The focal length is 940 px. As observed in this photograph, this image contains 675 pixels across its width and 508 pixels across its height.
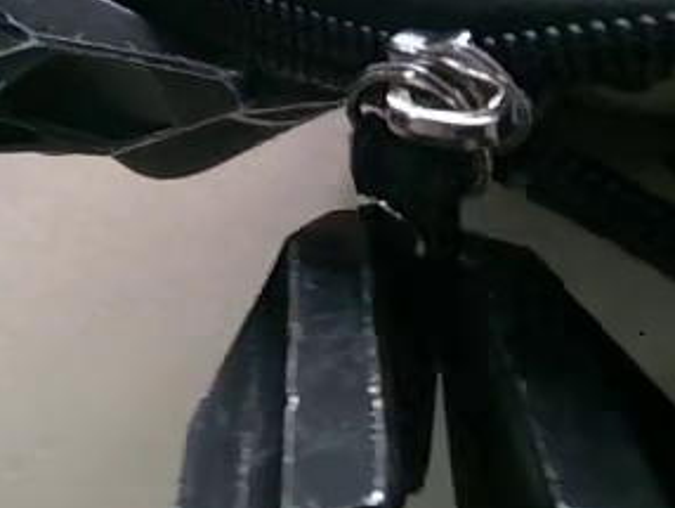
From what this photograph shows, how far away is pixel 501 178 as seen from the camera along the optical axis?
0.290ft

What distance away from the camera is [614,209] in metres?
0.084

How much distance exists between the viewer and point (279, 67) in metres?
0.092

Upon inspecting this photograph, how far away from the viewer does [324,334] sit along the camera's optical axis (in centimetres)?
7.2

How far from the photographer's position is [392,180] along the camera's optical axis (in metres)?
0.084

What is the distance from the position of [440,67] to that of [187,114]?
0.033m

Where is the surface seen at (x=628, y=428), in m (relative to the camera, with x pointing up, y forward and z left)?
(-0.012, 0.069, -0.021)

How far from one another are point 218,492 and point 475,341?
1.00 inches

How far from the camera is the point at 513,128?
0.080 meters

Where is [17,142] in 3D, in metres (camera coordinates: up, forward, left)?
(0.012, 0.100, 0.035)

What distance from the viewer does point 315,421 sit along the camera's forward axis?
6.5cm

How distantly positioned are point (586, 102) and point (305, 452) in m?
0.040

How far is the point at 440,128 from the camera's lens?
0.258ft

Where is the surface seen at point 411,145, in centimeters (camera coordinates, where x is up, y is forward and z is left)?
(1.0, 8.1, -0.6)

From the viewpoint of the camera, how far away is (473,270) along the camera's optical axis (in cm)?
8.1
